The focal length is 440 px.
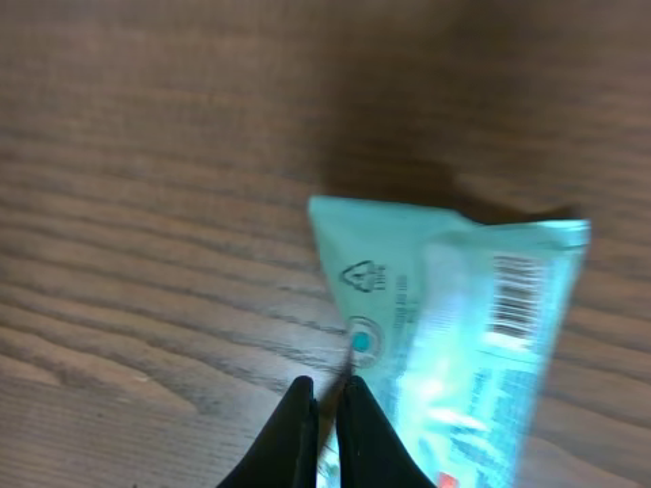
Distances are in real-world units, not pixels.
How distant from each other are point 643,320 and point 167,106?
0.180 m

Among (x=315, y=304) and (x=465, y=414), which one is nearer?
(x=465, y=414)

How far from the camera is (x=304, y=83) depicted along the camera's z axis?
0.503 feet

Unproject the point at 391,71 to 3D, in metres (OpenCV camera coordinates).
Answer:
(0.022, -0.058, 0.148)

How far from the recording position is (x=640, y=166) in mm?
137

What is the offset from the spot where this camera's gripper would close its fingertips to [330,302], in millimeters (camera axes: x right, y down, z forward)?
(3, -13, 65)

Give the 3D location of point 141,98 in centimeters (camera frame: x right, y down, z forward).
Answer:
(-6.9, -5.5, 16.4)

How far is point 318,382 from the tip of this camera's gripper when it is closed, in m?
0.071

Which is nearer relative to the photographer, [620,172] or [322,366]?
[620,172]

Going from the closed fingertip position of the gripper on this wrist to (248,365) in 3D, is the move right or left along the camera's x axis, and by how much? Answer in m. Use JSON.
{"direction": "left", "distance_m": 0.028}

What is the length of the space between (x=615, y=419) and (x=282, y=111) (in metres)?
0.155

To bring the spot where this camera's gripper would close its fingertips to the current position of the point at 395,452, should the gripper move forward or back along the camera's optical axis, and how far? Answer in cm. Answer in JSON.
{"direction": "back", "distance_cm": 3.3}

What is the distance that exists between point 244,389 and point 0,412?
114 millimetres

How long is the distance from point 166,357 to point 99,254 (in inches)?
1.92

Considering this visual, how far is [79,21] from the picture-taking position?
165 millimetres

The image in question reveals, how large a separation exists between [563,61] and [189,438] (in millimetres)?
191

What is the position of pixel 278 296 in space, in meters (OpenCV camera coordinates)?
(-0.017, 0.019, 0.163)

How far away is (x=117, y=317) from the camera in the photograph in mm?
175

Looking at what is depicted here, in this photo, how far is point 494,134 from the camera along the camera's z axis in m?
0.144

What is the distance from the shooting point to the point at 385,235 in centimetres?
13.8

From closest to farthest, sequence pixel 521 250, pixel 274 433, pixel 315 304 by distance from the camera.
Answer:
pixel 274 433 → pixel 521 250 → pixel 315 304

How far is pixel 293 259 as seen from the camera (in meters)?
0.161

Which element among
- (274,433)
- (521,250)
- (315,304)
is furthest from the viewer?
(315,304)

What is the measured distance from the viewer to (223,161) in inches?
6.35

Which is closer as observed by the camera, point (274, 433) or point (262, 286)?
point (274, 433)

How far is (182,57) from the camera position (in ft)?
0.525

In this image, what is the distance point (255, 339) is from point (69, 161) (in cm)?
10.1
